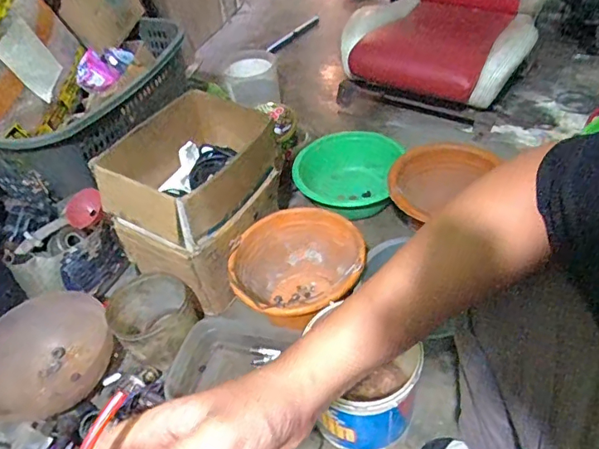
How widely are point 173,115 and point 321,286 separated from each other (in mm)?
468

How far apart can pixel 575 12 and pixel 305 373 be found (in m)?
1.427

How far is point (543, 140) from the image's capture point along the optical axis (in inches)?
51.11

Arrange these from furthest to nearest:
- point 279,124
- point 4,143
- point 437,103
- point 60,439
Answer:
point 437,103 → point 279,124 → point 4,143 → point 60,439

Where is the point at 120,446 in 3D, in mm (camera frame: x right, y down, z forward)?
(-111, 138, 307)

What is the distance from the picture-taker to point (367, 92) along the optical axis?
4.552ft

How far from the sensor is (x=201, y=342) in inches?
37.39

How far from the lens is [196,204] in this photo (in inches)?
30.91

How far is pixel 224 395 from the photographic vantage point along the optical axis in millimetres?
310

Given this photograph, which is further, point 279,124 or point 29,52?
point 279,124

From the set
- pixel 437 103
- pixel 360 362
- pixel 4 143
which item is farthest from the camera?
pixel 437 103

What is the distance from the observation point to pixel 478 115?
128.9 cm

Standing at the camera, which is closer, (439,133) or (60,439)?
(60,439)

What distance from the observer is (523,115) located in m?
1.345

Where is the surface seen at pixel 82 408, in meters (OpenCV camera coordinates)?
(-0.392, 0.334, 0.902)

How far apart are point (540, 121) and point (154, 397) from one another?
3.965 feet

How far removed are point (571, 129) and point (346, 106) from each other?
0.658 meters

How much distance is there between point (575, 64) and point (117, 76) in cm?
129.5

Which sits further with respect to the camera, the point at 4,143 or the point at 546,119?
the point at 546,119

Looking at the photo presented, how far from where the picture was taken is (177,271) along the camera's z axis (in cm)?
91.7

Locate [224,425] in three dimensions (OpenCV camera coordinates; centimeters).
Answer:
(-4.2, 11.5, 27.9)

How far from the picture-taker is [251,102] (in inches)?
55.37

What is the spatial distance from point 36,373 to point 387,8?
1420 mm
